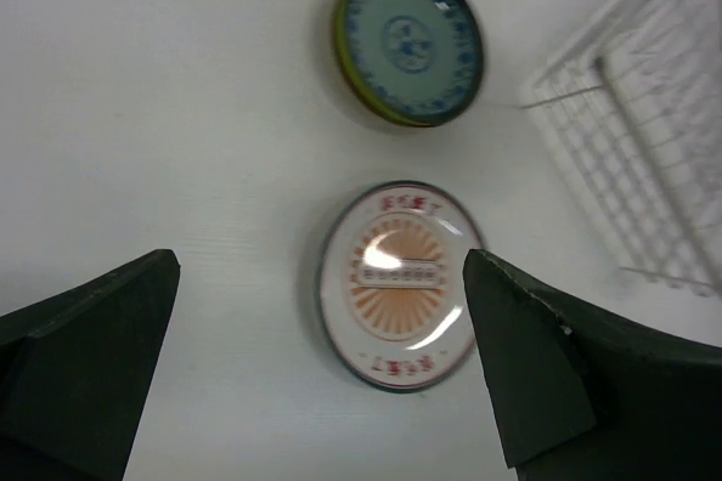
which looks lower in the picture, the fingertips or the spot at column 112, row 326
the spot at column 112, row 326
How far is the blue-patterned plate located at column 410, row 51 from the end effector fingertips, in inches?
12.5 in
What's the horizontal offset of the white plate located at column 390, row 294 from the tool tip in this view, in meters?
right 0.053 m
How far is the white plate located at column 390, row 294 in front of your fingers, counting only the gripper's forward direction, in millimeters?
119 mm
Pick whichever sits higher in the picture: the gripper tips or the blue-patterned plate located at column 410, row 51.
the blue-patterned plate located at column 410, row 51
